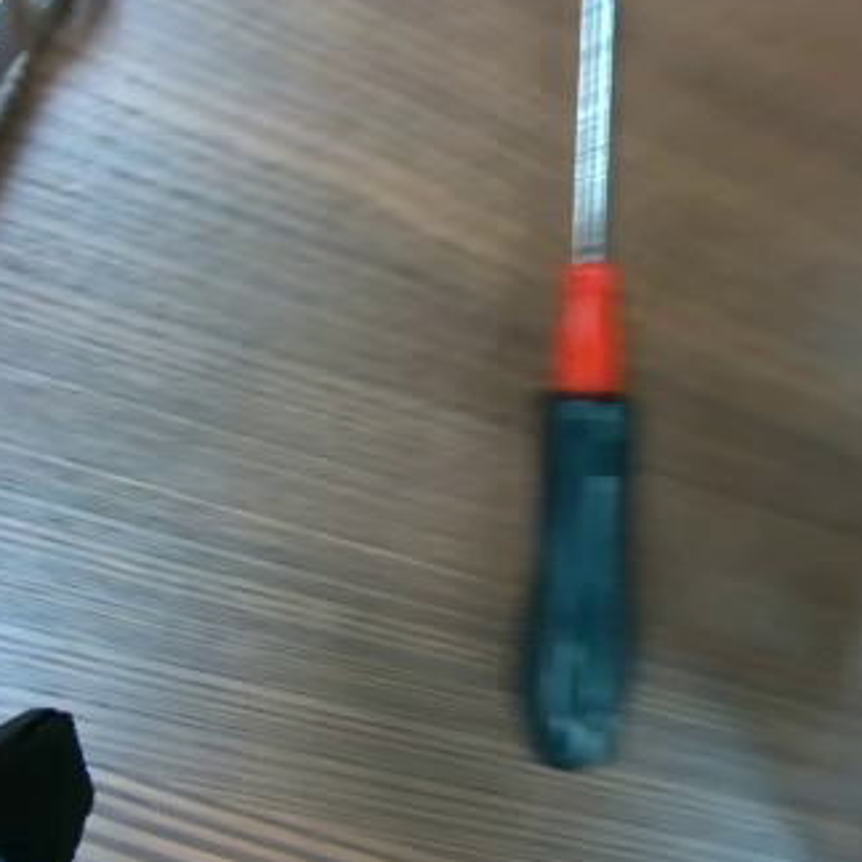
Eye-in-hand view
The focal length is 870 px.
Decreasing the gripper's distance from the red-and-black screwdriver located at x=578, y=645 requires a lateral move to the right.
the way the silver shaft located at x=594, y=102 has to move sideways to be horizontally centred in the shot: left.
